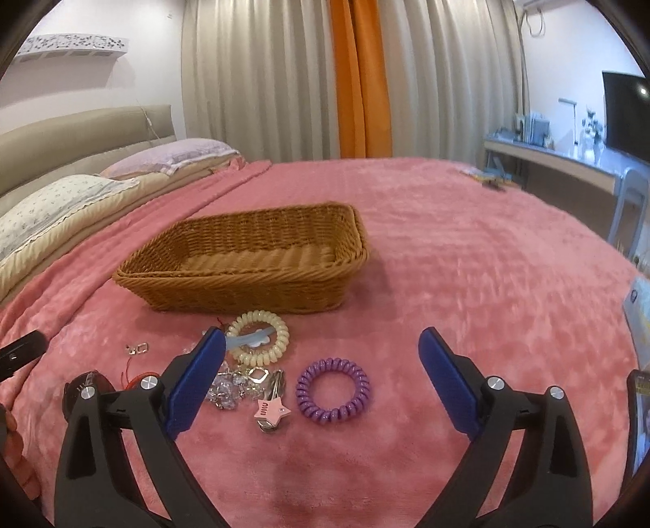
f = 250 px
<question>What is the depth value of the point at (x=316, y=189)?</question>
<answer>680 millimeters</answer>
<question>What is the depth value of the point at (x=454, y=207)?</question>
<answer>488 millimeters</answer>
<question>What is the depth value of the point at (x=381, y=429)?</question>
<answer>130 millimeters</answer>
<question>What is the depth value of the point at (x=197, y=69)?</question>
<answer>1529 millimeters</answer>
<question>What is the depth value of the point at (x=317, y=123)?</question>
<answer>1729 millimeters</answer>
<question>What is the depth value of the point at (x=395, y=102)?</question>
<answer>1632 millimeters</answer>
